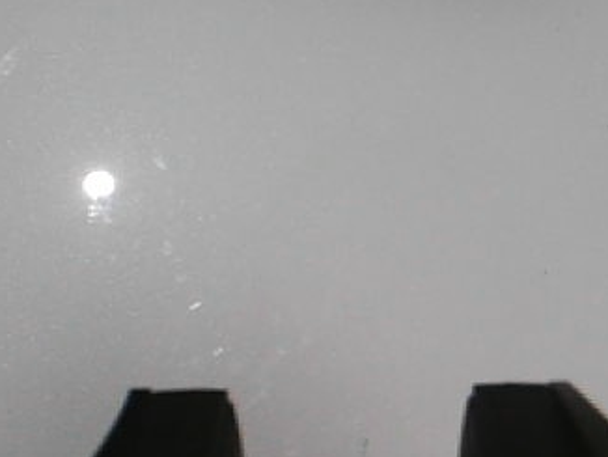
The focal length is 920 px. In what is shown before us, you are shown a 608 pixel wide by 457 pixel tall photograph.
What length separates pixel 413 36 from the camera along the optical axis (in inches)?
17.01

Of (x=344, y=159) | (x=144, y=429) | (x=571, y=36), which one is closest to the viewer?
(x=144, y=429)

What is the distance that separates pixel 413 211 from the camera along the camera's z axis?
0.386 m

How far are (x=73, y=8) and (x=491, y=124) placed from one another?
201 mm

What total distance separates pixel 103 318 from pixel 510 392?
26.5 cm

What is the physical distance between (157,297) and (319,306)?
0.064 m

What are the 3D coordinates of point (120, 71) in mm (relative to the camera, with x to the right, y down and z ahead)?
(-82, -70, 414)

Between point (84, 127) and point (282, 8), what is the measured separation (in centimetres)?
11.1

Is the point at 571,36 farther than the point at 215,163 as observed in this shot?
Yes

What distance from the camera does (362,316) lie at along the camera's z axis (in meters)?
0.362

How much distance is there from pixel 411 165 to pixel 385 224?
1.28 inches

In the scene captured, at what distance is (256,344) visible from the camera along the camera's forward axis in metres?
0.354

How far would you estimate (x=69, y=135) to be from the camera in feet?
1.301

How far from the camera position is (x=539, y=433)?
10.4 centimetres

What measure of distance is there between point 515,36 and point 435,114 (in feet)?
0.207

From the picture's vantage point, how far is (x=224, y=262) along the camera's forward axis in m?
0.370

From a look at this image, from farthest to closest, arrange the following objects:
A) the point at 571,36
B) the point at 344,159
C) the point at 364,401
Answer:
1. the point at 571,36
2. the point at 344,159
3. the point at 364,401

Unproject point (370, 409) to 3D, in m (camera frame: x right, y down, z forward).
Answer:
(0.025, 0.067, 0.344)

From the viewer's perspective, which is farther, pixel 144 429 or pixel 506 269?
pixel 506 269

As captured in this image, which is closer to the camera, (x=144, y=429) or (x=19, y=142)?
(x=144, y=429)

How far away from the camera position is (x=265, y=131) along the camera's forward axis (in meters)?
0.402

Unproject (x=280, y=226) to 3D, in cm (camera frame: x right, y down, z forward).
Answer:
(-1.0, -0.1, 37.9)

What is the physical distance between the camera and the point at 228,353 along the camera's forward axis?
0.352 metres
